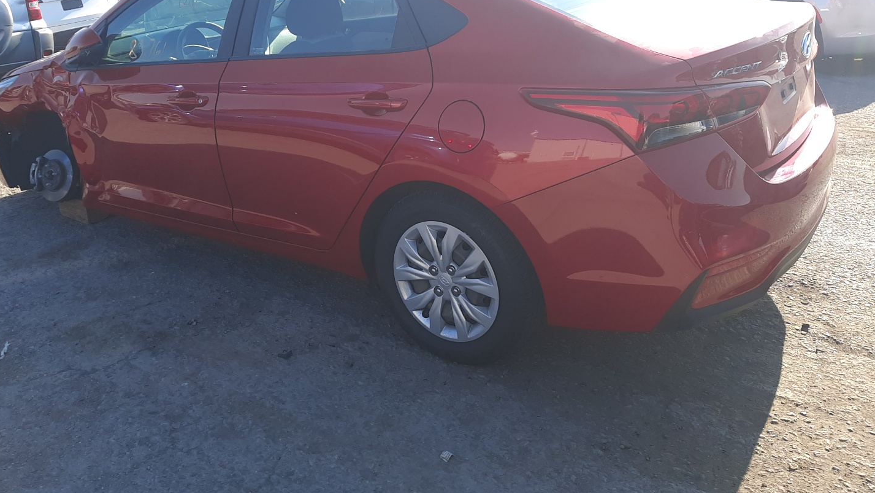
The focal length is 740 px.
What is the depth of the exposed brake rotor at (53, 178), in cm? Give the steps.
Edges: (53, 149), (53, 201)
Actual size ≈ 28.4 cm
Size in pixels = 201 - 149 = 52 px
Distance from the camera = focal length × actual size / size in pixels = 740 × 28.4 / 52 = 404.2 cm
